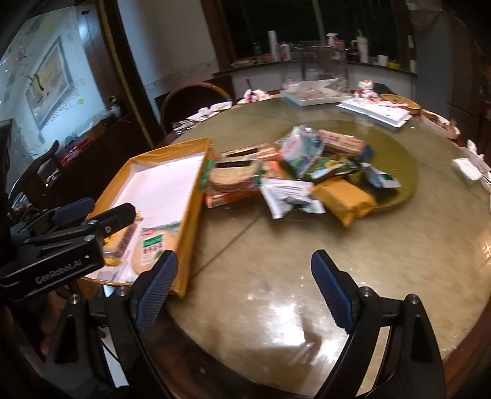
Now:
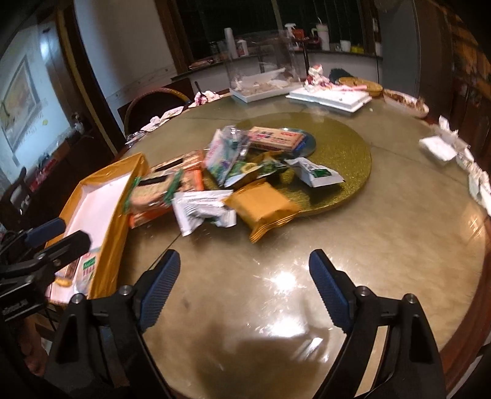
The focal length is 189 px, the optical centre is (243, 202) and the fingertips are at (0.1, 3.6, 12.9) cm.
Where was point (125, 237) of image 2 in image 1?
[198, 216]
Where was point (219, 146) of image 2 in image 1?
[298, 142]
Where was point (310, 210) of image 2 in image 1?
[378, 207]
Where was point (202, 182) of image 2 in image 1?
[280, 172]
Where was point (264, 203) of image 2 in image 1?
[353, 195]
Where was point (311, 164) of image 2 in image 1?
[375, 169]
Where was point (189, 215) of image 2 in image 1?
[280, 200]
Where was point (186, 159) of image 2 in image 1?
[261, 150]
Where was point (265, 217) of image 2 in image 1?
[355, 206]
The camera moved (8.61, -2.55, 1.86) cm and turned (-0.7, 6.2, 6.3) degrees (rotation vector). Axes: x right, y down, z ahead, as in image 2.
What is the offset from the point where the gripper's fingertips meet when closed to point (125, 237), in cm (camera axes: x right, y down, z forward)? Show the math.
Match in image 1: (198, 216)
Lens distortion: too large to triangulate
Estimated depth ≈ 23.9 cm
Right of the camera ≈ -17.7 cm
Down from the camera ≈ 5.2 cm
Offset = (right, down, depth) - fingertips = (-17.7, 5.2, 23.9) - (0.1, 3.6, 12.9) = (-17.8, 1.6, 11.0) cm
Would closing now pinch that exact spot? no
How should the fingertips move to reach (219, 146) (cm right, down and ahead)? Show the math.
Match in image 1: (298, 142)
Lens distortion: too large to triangulate
Estimated depth ≈ 28.9 cm
Right of the camera ≈ -3.9 cm
Down from the camera ≈ -8.9 cm
Offset = (right, down, depth) - fingertips = (-3.9, -8.9, 28.9) - (0.1, 3.6, 12.9) = (-4.0, -12.5, 16.0) cm
Would closing now pinch that exact spot? no
